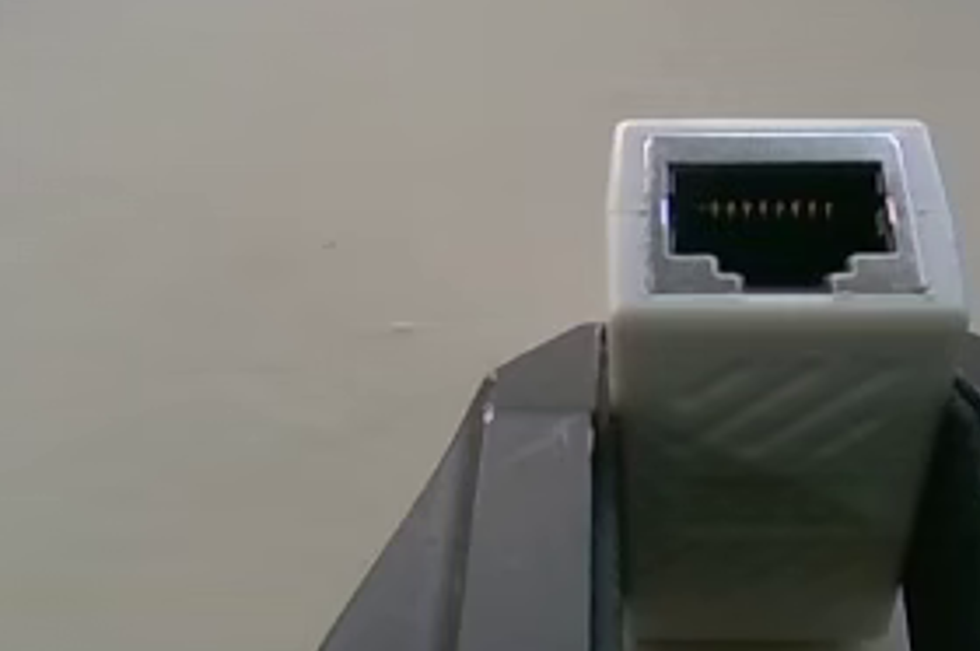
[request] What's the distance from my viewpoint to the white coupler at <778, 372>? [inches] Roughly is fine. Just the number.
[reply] 3
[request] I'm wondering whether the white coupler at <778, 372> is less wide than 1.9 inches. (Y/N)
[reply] Y
